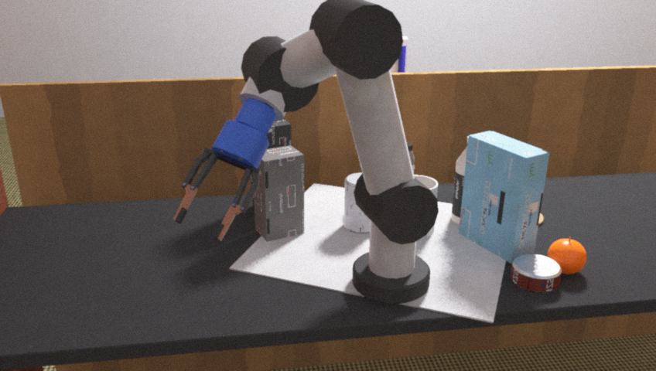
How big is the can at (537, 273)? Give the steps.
Physical size ≈ 8.2 cm
Opposite edges: (512, 268), (559, 278)
Size in the image = sqrt((559 - 512)^2 + (278 - 268)^2) = 48 px
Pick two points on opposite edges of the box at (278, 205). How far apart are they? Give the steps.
Physical size ≈ 18.5 cm
Opposite edges: (278, 148), (279, 238)
Size in the image = sqrt((279 - 278)^2 + (238 - 148)^2) = 90 px
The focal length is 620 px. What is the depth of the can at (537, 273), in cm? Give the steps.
Depth = focal length * physical size / size in the image = 620 * 8.2 / 48 = 105.9 cm
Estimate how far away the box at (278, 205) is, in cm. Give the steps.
Depth = focal length * physical size / size in the image = 620 * 18.5 / 90 = 127.4 cm
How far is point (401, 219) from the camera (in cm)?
100.8
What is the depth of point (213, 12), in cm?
406.0
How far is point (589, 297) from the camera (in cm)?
109.2
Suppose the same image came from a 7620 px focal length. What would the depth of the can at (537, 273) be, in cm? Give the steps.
Depth = focal length * physical size / size in the image = 7620 * 8.2 / 48 = 1301.7 cm
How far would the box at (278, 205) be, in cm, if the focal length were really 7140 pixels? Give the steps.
Depth = focal length * physical size / size in the image = 7140 * 18.5 / 90 = 1467.7 cm
